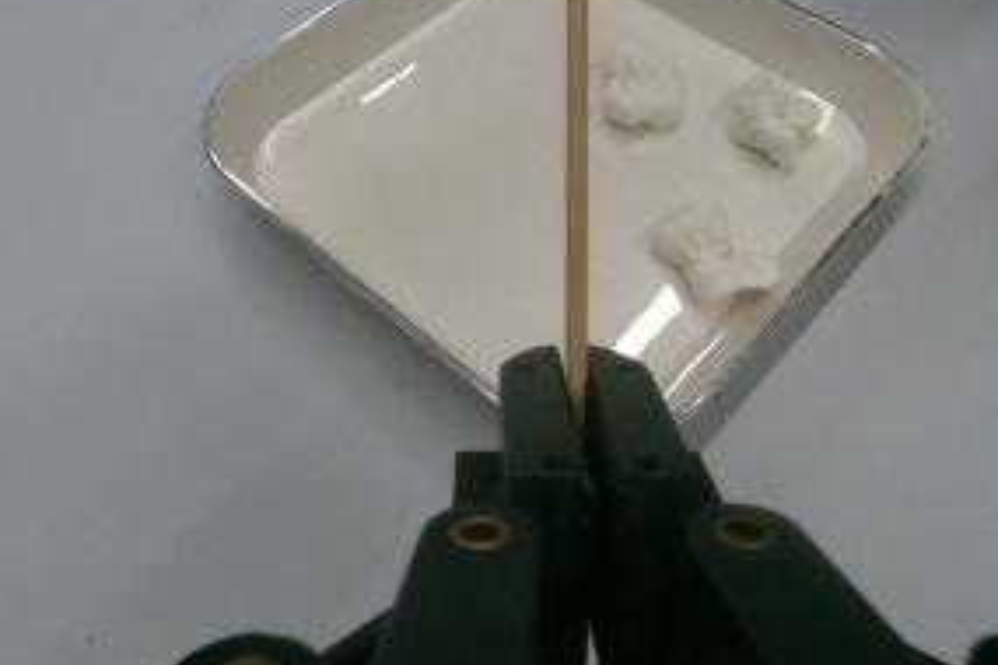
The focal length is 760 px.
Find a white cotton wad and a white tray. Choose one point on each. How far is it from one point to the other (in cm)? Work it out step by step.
White cotton wad: at (642, 78), depth ≈ 21.4 cm
White tray: at (383, 127), depth ≈ 21.4 cm
Offset across the image ≈ 7.5 cm
Depth offset = 21.4 - 21.4 = 0.0 cm
Distance = √(offset across the image² + depth offset²) = √(7.5² + 0.0²) = 7.5 cm
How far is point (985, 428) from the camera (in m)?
0.169
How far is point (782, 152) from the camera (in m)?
0.200
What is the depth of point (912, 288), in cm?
18.8
